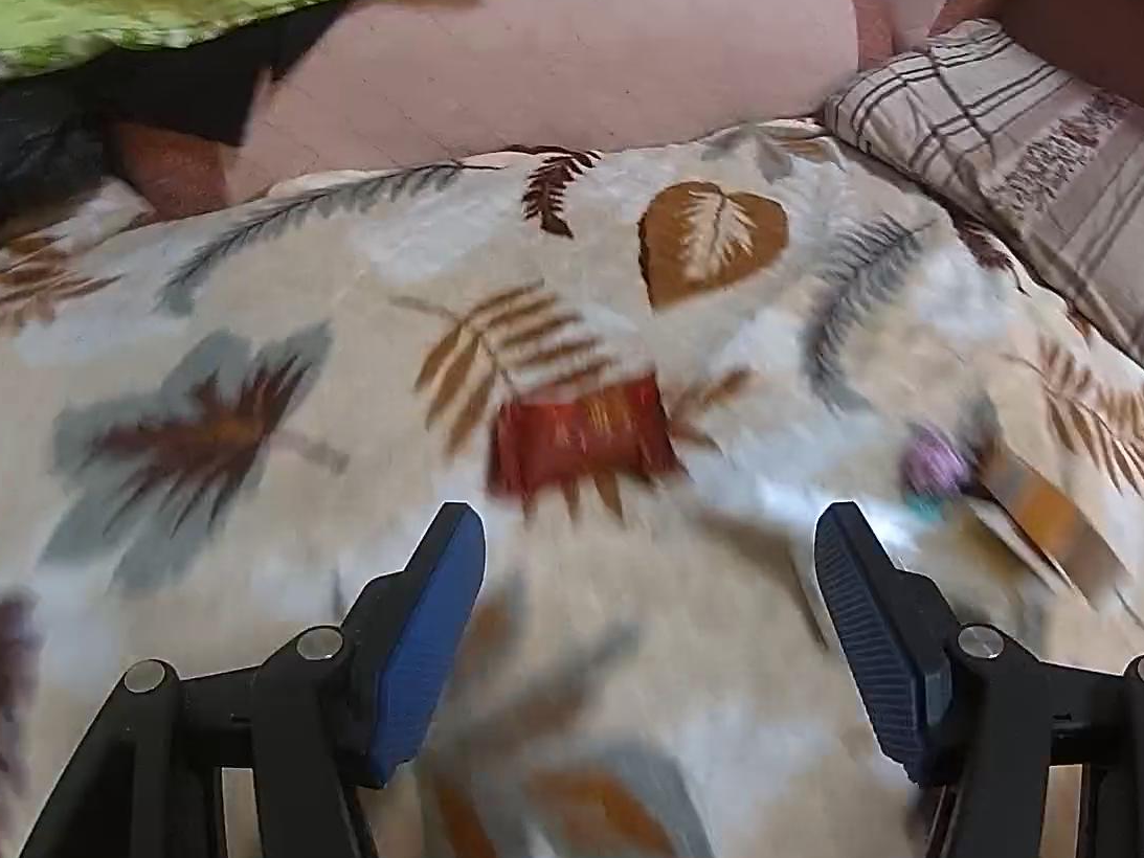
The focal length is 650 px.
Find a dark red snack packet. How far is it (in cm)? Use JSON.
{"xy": [611, 427], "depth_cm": 29.3}
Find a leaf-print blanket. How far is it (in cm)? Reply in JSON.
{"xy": [122, 436], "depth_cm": 22.1}
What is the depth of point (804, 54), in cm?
59.6
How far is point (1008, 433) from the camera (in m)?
0.342
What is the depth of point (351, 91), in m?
0.399
